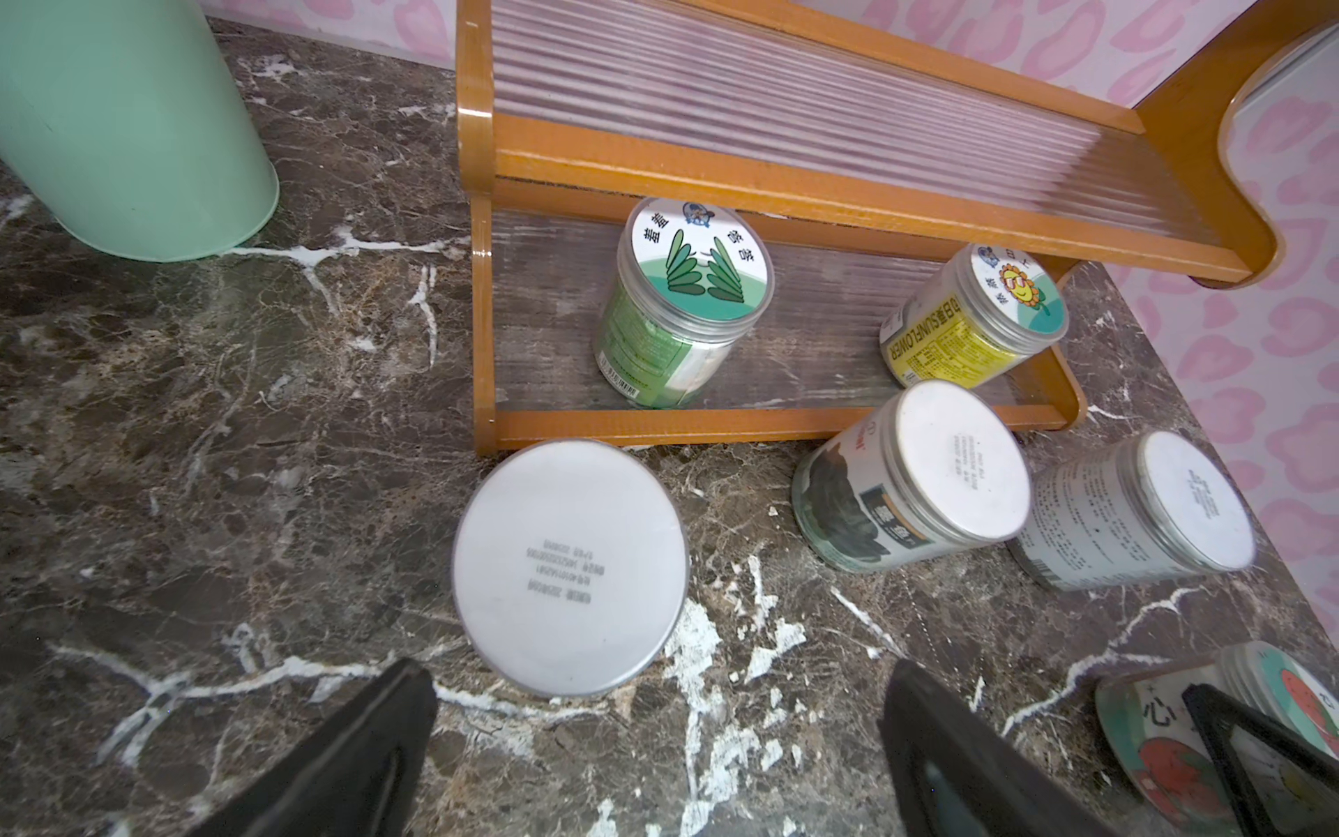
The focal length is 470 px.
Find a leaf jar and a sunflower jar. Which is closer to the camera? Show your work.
Leaf jar: pixel (689, 289), depth ≈ 22.8 cm
Sunflower jar: pixel (978, 319), depth ≈ 30.8 cm
Comparison: 22.8 < 30.8
Closer: leaf jar
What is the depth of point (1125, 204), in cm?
28.9
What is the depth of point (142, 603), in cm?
20.2
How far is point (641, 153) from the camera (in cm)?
16.9
